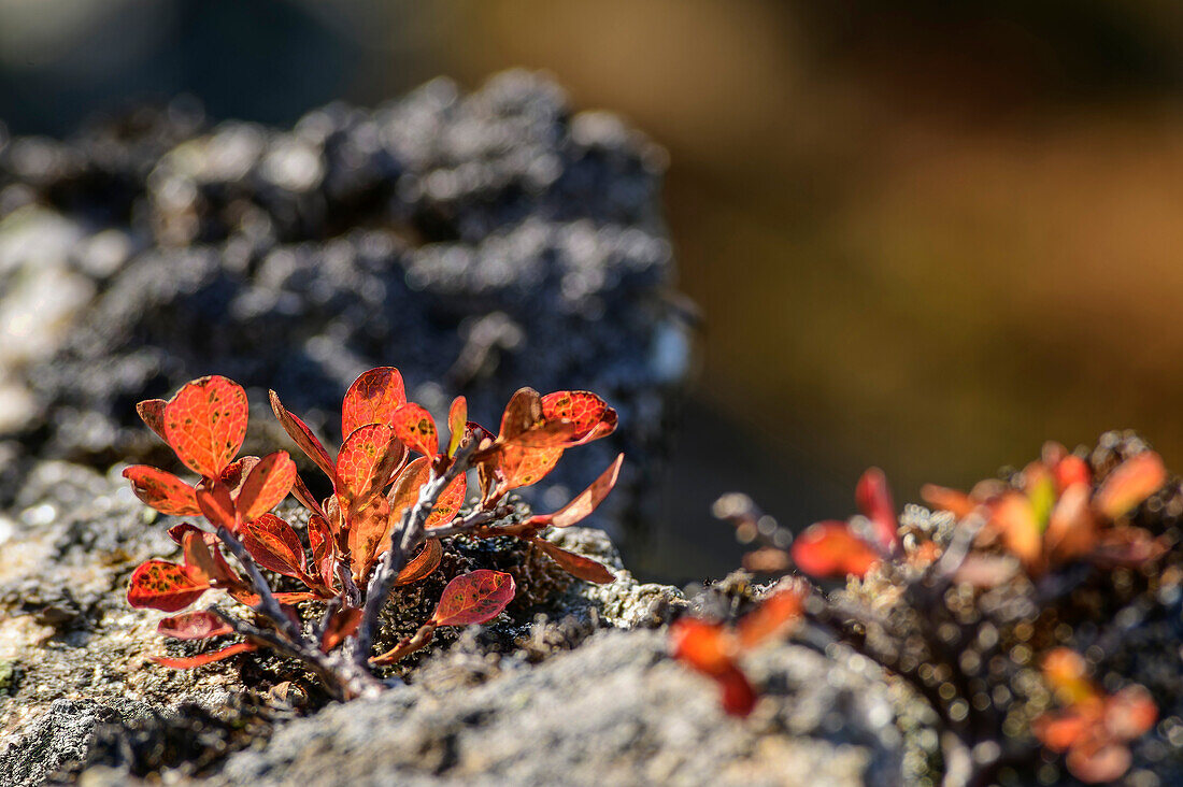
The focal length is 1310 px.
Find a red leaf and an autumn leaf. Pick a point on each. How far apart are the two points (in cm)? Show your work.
Red leaf: pixel (204, 657), depth ≈ 23.9 cm
Autumn leaf: pixel (208, 424), depth ≈ 23.1 cm
Gap in the image plane ≈ 4.3 cm
Depth gap = 23.9 - 23.1 = 0.8 cm
Total distance = sqrt(gap in the image plane^2 + depth gap^2) = sqrt(4.3^2 + 0.8^2) = 4.4 cm
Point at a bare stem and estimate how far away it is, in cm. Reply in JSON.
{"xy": [403, 549], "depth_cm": 23.3}
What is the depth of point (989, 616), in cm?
20.1
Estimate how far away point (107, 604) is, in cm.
29.0
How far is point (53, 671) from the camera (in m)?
0.272
